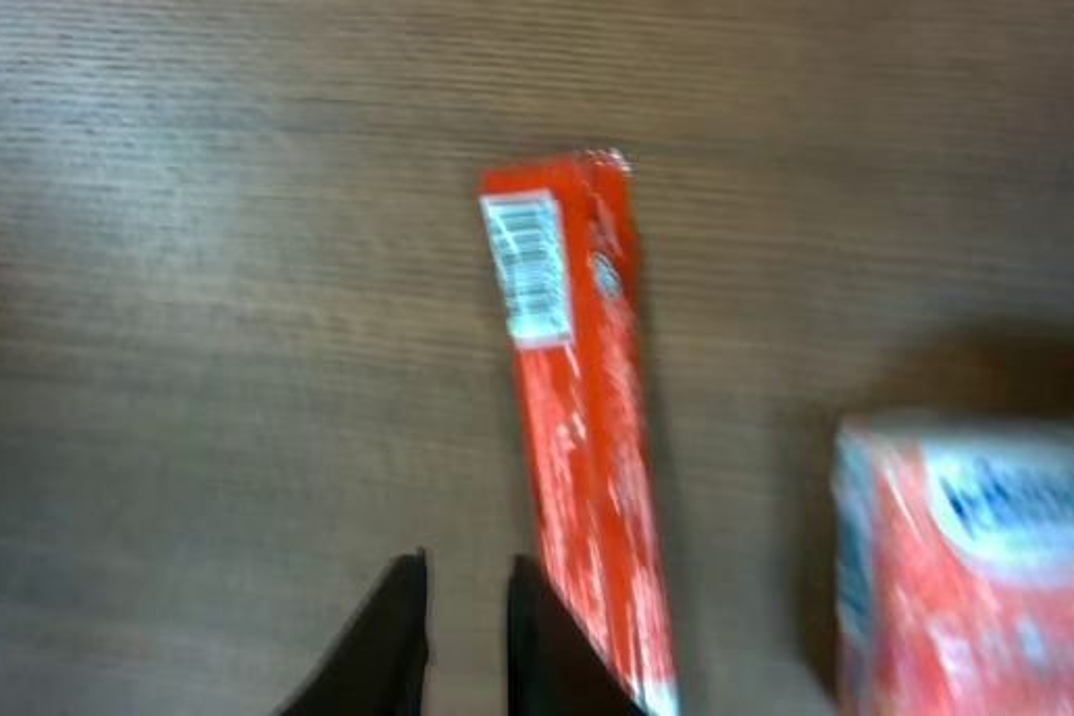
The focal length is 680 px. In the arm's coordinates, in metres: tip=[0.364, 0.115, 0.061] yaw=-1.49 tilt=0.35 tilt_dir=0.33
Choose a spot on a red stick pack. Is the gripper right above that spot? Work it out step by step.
Red stick pack: pixel (587, 446)
Where the gripper would land: (493, 456)
Offset right in the image ≈ 0.021 m
Offset up in the image ≈ 0.009 m
Image right, in the arm's axes = (cos(yaw), sin(yaw)) = (cos(-1.49), sin(-1.49)) = (0.081, -0.997)
Image up, in the arm's axes = (-sin(yaw), cos(yaw)) = (0.997, 0.081)
Move = offset right · image right + offset up · image up = 0.021 · (0.081, -0.997) + 0.009 · (0.997, 0.081) = (0.011, -0.020) m
Target = tip + move = (0.364, 0.115) + (0.011, -0.020) = (0.375, 0.095) m
Distance to move = √(0.011² + (-0.020)²) = 0.023 m
Lined up (within 0.02 m)? 0.023 ≥ 0.02, so no
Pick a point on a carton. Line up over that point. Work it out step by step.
Carton: pixel (983, 573)
Where the gripper would land: (493, 456)
Offset right in the image ≈ 0.095 m
Offset up in the image ≈ -0.012 m
Image right, in the arm's axes = (cos(yaw), sin(yaw)) = (cos(-1.49), sin(-1.49)) = (0.081, -0.997)
Image up, in the arm's axes = (-sin(yaw), cos(yaw)) = (0.997, 0.081)
Move = offset right · image right + offset up · image up = 0.095 · (0.081, -0.997) + (-0.012) · (0.997, 0.081) = (-0.004, -0.096) m
Target = tip + move = (0.364, 0.115) + (-0.004, -0.096) = (0.360, 0.019) m
Distance to move = √((-0.004)² + (-0.096)²) = 0.096 m
Lined up to begin with (within 0.02 m)? 0.096 ≥ 0.02, so no
